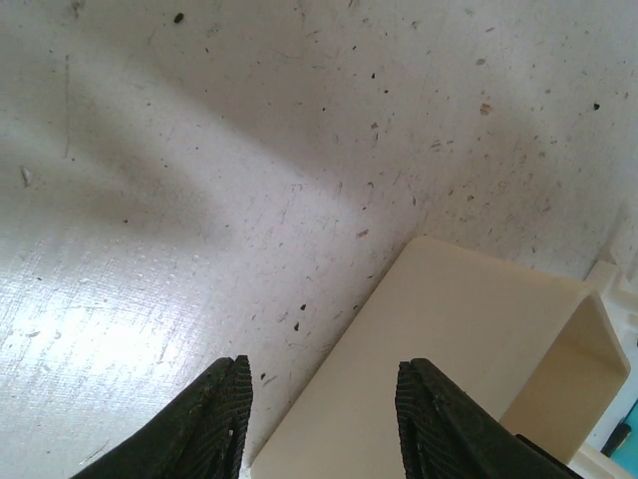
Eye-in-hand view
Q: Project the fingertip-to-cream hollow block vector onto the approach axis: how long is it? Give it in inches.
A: 0.8 inches
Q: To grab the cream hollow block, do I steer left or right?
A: right
